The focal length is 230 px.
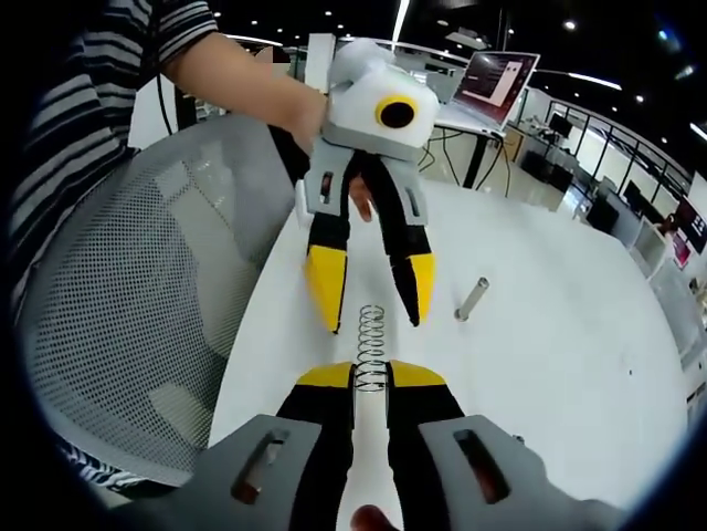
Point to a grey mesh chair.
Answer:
(134, 300)

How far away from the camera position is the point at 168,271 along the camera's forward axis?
0.549 ft

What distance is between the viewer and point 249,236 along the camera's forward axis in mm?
278

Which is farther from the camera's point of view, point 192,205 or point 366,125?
point 192,205

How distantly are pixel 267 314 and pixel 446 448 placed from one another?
207 mm

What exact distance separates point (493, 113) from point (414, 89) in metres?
0.497

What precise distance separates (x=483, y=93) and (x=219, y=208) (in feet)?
2.255

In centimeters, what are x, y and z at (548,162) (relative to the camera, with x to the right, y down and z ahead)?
(374.9, -201.3, 327.1)

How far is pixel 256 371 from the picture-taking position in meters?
0.172

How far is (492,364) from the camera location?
0.634 feet

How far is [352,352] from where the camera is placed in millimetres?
197

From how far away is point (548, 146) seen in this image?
315.2cm

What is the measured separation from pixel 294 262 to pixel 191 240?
125mm

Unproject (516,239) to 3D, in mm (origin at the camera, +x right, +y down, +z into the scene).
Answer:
(285, -42, 364)

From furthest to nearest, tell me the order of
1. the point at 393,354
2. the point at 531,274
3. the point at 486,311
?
1. the point at 531,274
2. the point at 486,311
3. the point at 393,354

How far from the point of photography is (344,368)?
0.102 m

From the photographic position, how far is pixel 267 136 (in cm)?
31.5

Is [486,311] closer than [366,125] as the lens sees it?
No

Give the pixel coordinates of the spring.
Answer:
(370, 333)
